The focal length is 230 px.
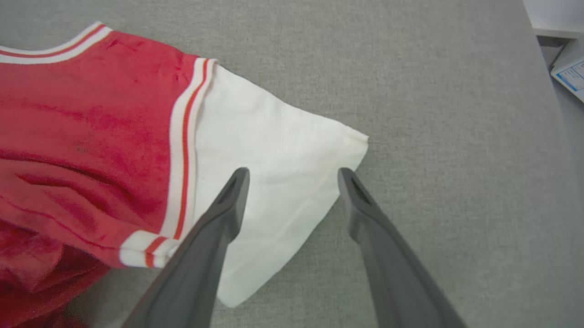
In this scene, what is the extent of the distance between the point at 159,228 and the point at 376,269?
0.432 ft

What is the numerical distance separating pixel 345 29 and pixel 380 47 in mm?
32

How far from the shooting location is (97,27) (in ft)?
0.555

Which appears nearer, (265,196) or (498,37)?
(265,196)

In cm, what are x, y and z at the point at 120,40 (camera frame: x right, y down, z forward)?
(-12.9, -9.2, 16.2)

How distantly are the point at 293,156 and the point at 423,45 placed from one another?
0.145 metres

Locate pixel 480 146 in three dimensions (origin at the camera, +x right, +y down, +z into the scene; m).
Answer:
(0.144, -0.012, 0.164)

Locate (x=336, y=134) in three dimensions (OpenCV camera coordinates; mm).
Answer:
(31, -19, 153)

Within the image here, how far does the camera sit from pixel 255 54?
0.169m

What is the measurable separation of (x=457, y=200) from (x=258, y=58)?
17.9cm

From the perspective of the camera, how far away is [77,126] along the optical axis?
145 mm

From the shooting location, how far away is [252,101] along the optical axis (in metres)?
0.155

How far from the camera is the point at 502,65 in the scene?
0.182 meters

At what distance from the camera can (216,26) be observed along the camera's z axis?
0.573 ft

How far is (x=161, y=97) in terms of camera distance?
0.153m

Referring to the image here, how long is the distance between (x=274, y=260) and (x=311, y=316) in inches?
1.71

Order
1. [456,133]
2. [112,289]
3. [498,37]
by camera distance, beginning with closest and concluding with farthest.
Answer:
[112,289] → [456,133] → [498,37]

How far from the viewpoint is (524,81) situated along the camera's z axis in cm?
18.1

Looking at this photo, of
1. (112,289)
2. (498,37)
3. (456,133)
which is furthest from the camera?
(498,37)

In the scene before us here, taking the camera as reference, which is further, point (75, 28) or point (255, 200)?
point (75, 28)

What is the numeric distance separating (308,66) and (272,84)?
32 millimetres

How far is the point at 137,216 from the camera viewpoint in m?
0.138

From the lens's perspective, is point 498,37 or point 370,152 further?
point 498,37
